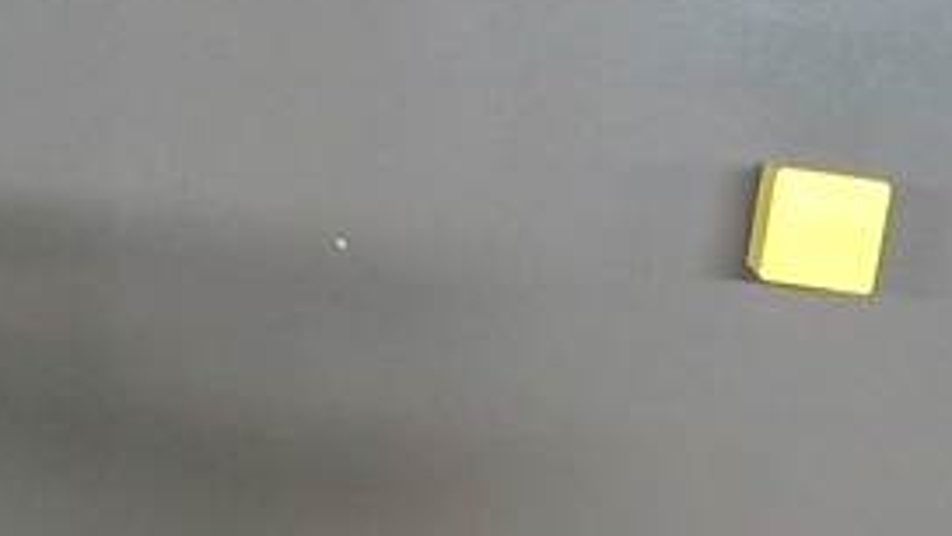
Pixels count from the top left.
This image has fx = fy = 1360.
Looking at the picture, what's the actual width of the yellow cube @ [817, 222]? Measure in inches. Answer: 2.2
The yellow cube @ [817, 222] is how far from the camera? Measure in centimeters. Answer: 58.5
